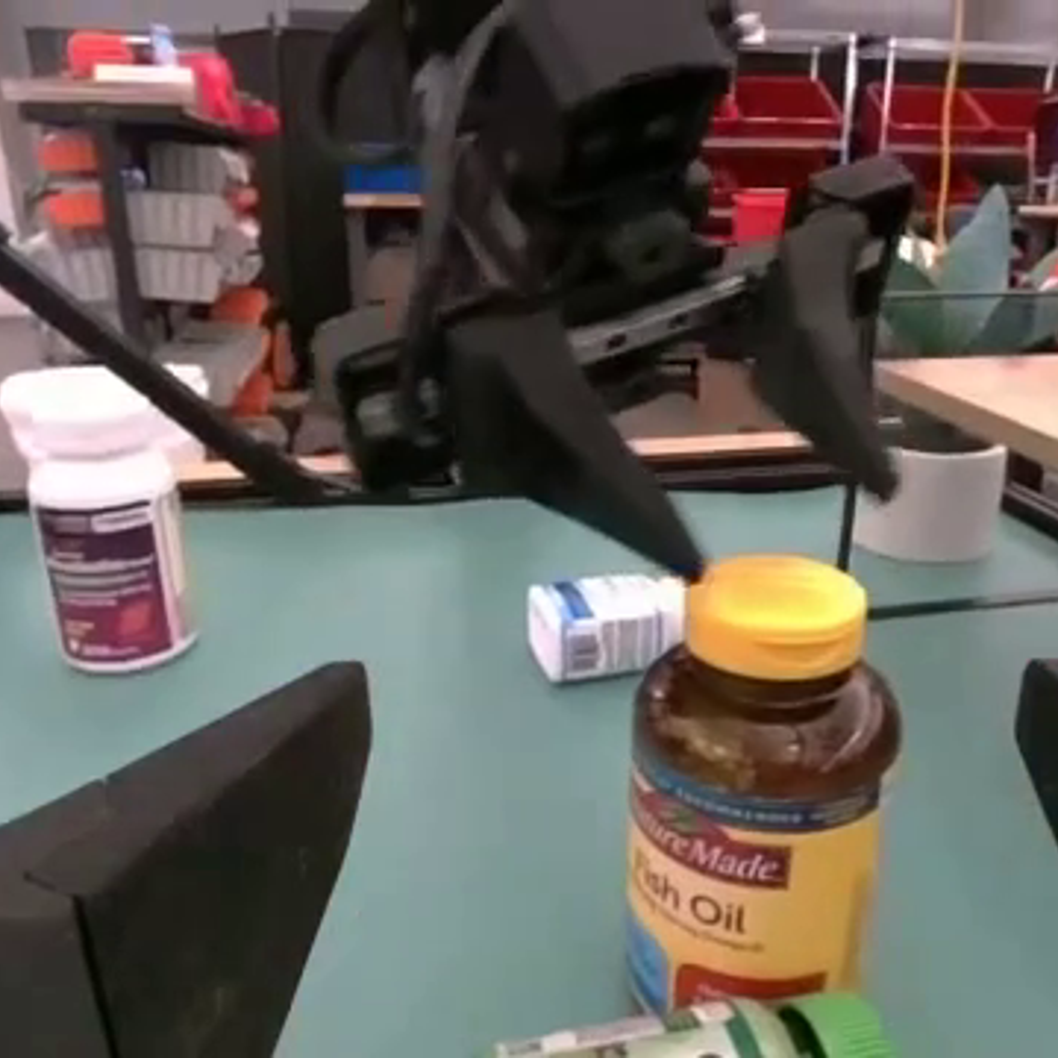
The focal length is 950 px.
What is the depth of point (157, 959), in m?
0.07
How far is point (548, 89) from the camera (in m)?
0.23
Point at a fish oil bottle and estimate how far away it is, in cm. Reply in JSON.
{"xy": [750, 780], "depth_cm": 23.0}
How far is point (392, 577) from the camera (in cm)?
57.0
